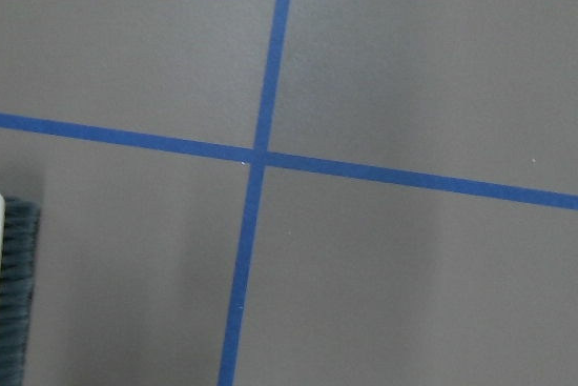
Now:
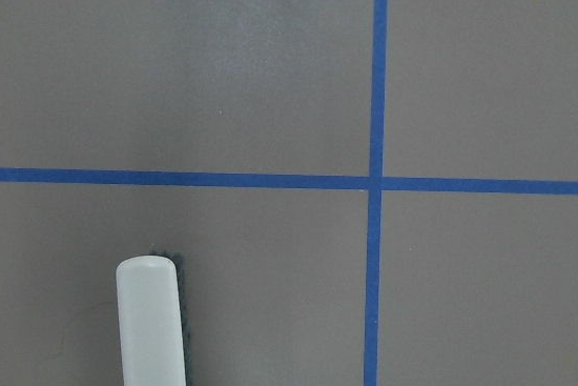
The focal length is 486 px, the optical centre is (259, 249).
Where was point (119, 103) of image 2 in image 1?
[3, 45]
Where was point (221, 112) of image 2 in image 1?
[106, 65]
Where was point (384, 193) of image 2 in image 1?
[266, 168]
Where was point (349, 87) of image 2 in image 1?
[244, 57]
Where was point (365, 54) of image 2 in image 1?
[265, 26]
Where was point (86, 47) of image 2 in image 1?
out of view
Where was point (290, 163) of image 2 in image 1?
[171, 125]
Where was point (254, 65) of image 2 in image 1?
[149, 24]
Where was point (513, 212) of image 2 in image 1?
[407, 207]
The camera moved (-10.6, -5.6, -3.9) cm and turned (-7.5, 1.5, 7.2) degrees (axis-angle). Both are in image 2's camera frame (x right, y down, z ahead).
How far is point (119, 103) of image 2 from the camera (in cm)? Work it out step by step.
In image 1: (3, 45)
Lens distortion: small
Without the rotation = (3, 45) rotated by (7.5, -1.5, -7.2) degrees = (-60, 0)
Parallax in x = -60 - 119 = -179 px
Pixels from centre = -60 - 259 = -319 px
Depth = (focal length · move right - pixels from centre · move ahead) / parallax = (486 · (-10.6) - (-319) · (-3.9)) / (-179) = (-5151.6 - 1244.1) / (-179) = -6395.7 / (-179) = 35.7 cm
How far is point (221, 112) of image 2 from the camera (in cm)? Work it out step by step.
In image 1: (106, 65)
Lens distortion: small
Without the rotation = (106, 65) rotated by (7.5, -1.5, -7.2) degrees = (55, 10)
Parallax in x = 55 - 221 = -166 px
Pixels from centre = 55 - 259 = -204 px
Depth = (focal length · move right - pixels from centre · move ahead) / parallax = (486 · (-10.6) - (-204) · (-3.9)) / (-166) = (-5151.6 - 795.6) / (-166) = -5947.2 / (-166) = 35.8 cm
